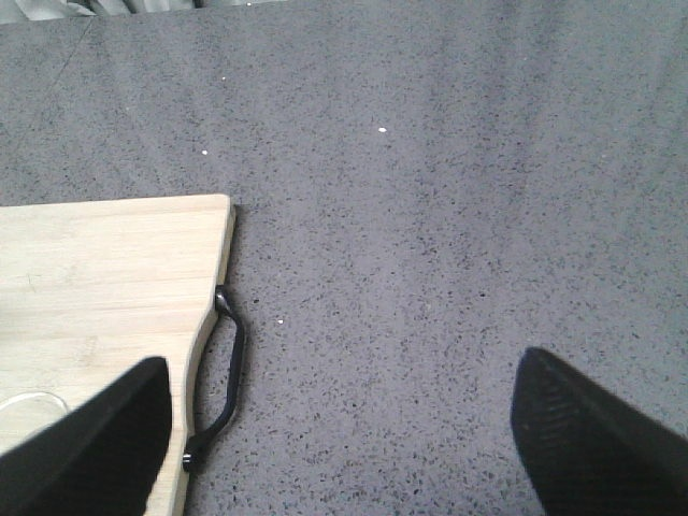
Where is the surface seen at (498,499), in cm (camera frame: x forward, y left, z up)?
(26.2, -7.4, -12.4)

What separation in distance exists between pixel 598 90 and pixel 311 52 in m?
0.274

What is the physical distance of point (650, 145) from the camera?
1.352 ft

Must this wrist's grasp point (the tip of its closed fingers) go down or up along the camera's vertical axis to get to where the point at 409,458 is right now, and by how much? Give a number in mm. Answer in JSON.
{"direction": "down", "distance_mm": 79}

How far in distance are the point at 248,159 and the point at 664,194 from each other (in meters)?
0.317

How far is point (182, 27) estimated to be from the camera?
23.26 inches

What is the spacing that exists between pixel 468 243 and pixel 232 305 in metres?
0.164

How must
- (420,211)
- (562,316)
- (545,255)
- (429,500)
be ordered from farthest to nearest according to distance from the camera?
1. (420,211)
2. (545,255)
3. (562,316)
4. (429,500)

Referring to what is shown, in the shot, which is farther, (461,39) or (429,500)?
(461,39)

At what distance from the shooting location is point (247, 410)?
0.301 meters

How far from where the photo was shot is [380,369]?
310 mm

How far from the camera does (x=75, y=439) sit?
0.263ft

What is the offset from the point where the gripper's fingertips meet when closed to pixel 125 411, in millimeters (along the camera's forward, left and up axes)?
(-27, 39, 4)

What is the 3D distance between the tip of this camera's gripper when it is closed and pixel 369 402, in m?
0.189

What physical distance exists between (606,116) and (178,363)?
38.1cm

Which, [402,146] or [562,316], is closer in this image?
[562,316]

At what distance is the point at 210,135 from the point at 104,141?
0.311 feet

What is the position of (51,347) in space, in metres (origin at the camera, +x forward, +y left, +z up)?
(0.318, 0.178, -0.060)

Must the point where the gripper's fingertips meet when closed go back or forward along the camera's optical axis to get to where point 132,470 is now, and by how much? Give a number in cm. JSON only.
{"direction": "back", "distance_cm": 2.4}

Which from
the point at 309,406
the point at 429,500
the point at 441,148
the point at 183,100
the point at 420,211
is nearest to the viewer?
the point at 429,500

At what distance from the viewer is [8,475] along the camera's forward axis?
0.230ft

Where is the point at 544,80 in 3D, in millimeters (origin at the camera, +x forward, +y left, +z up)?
(478, -177, 150)

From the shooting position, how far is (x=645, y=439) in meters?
0.078

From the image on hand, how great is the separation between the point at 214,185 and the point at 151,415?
13.42 inches

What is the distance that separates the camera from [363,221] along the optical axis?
1.267ft

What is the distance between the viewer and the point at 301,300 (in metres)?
0.346

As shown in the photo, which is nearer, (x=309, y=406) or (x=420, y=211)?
(x=309, y=406)
